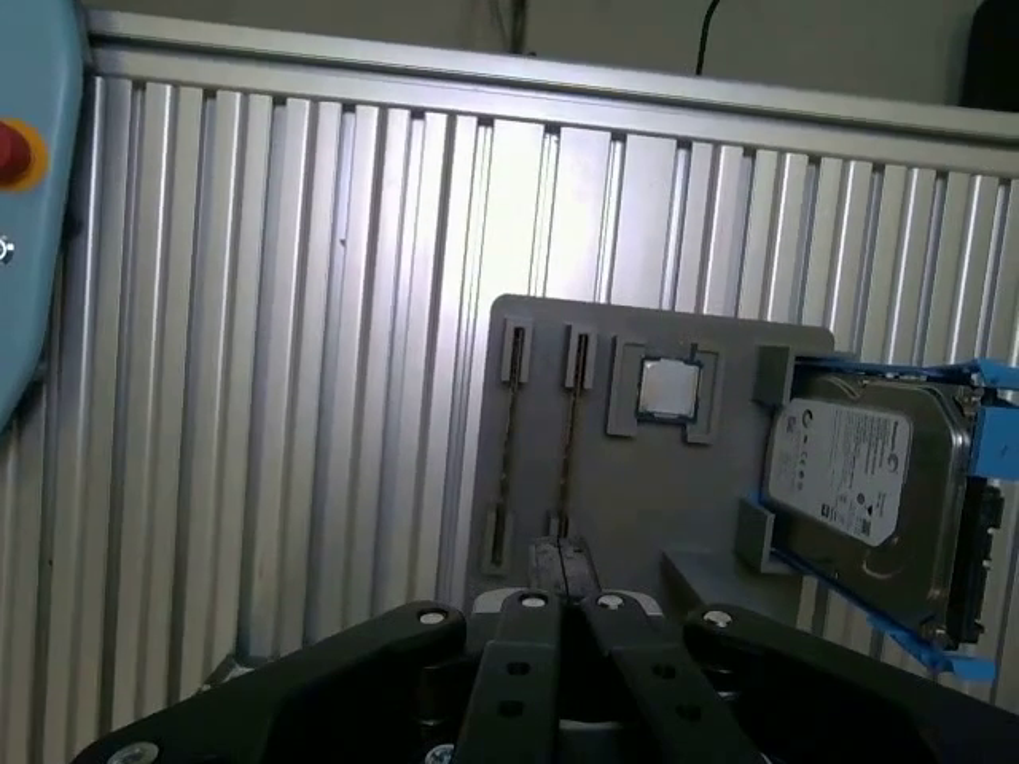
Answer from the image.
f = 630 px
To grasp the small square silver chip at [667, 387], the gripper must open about 32 millimetres.
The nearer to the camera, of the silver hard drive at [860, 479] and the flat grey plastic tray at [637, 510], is the silver hard drive.
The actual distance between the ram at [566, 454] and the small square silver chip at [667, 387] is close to 70 millimetres.
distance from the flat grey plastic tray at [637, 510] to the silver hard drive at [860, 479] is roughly 127 millimetres
